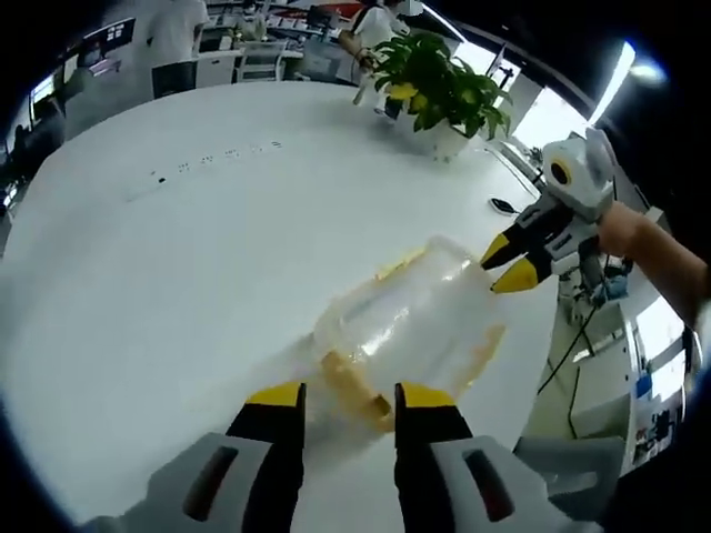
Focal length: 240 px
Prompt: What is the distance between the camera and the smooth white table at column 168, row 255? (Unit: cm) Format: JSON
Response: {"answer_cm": 19.3}

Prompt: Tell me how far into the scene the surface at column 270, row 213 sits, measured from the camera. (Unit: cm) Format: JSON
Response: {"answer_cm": 26.8}

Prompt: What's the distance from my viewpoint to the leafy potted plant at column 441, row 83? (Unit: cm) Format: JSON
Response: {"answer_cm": 35.3}

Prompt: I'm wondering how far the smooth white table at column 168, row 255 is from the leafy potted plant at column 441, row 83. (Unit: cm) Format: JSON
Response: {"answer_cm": 57.1}

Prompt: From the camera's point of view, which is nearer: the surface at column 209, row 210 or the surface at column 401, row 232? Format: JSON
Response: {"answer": "surface at column 209, row 210"}

